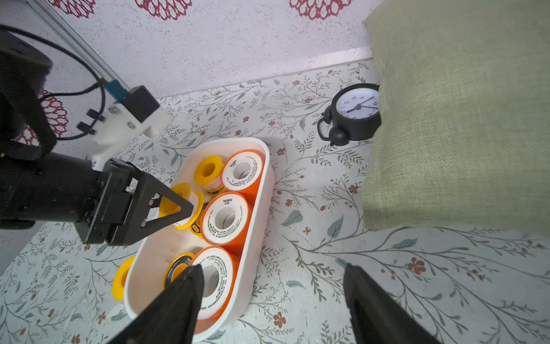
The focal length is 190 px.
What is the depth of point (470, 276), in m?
0.191
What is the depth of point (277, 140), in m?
0.383
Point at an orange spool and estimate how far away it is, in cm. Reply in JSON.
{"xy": [243, 167], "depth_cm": 31.2}
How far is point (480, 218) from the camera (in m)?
0.160
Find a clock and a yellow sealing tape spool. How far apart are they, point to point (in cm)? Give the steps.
Clock: pixel (352, 112), depth ≈ 31.6 cm
Yellow sealing tape spool: pixel (119, 281), depth ≈ 29.6 cm
Gap in the image plane ≈ 44.4 cm
Depth gap = 31.6 − 29.6 = 2.0 cm
Total distance = √(gap in the image plane² + depth gap²) = √(44.4² + 2.0²) = 44.4 cm
